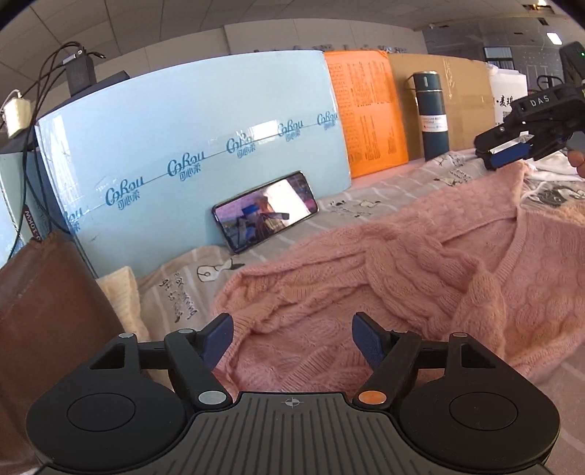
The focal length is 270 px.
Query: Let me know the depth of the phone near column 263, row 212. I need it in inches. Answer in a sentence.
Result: The phone near column 263, row 212 is at a depth of 15.3 inches.
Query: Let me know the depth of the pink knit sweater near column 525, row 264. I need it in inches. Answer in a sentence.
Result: The pink knit sweater near column 525, row 264 is at a depth of 6.7 inches.
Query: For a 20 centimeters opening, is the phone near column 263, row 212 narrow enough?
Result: yes
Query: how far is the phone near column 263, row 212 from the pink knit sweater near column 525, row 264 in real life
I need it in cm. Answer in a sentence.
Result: The direct distance between the pink knit sweater near column 525, row 264 and the phone near column 263, row 212 works out to 33.1 centimeters.
